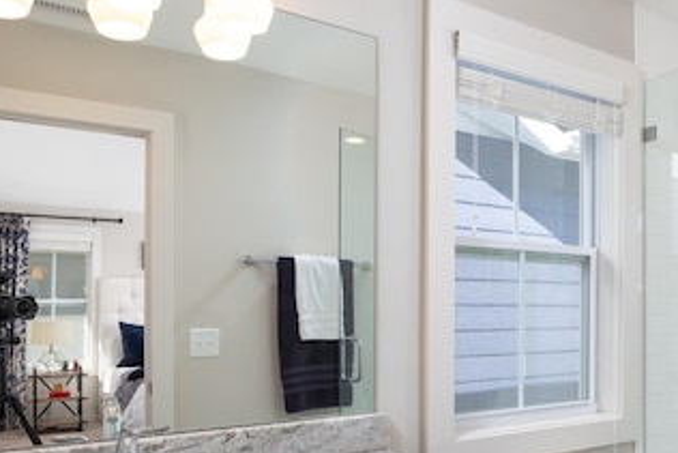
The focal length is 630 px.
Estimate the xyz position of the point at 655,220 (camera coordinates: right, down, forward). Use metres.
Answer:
(1.18, -0.03, 2.24)

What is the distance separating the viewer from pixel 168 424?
1.49 meters

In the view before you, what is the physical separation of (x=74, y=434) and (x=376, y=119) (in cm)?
107

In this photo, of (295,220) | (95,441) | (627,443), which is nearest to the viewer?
(95,441)

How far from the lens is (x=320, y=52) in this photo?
5.83 ft

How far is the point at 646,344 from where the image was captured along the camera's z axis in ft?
7.20

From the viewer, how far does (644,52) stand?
2360 mm

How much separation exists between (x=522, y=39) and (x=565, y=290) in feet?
2.85

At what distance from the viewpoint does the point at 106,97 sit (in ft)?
5.08

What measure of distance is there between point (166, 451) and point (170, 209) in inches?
22.0

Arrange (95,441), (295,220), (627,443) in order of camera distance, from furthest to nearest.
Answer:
(627,443) → (295,220) → (95,441)

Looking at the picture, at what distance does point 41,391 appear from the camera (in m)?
1.43

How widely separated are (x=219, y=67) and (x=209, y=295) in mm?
547

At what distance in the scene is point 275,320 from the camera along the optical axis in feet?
5.49

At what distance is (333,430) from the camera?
162 cm

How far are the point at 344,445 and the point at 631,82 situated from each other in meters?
1.67

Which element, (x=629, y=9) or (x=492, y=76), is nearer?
(x=492, y=76)

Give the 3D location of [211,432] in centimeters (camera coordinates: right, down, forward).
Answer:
(-29, 49, 151)

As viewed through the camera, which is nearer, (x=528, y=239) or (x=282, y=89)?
(x=282, y=89)

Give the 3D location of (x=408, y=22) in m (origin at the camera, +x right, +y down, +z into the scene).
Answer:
(0.21, -0.57, 1.89)

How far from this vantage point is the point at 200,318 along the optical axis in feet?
5.23

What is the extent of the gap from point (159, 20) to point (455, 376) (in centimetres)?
124
